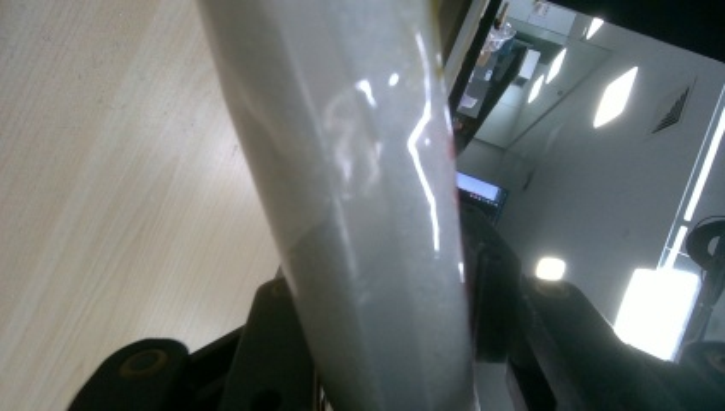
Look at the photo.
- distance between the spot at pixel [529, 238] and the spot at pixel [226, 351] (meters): 4.07
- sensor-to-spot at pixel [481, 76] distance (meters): 2.68
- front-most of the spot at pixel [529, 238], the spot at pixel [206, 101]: spot at pixel [206, 101]
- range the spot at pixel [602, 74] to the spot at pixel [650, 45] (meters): 0.44
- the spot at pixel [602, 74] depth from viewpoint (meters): 3.53
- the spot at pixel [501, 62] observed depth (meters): 2.85
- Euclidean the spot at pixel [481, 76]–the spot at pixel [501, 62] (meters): 0.33
